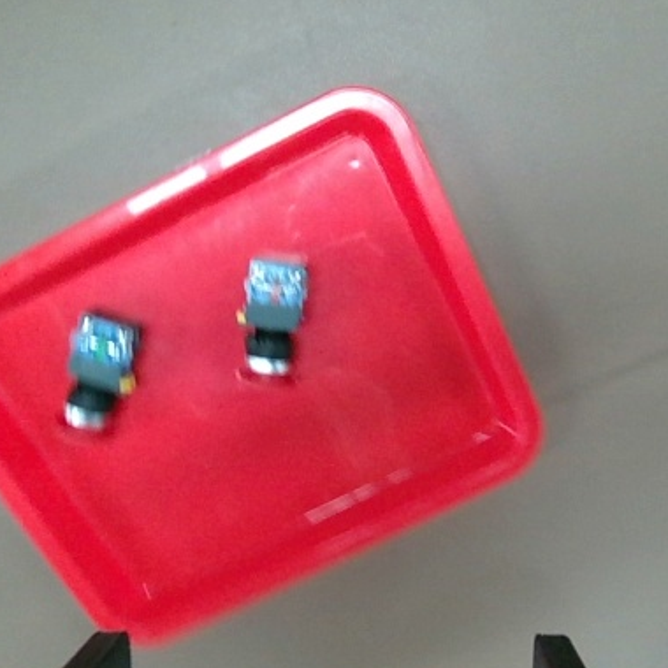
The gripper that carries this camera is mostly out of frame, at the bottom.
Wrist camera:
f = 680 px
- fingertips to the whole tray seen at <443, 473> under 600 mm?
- yep
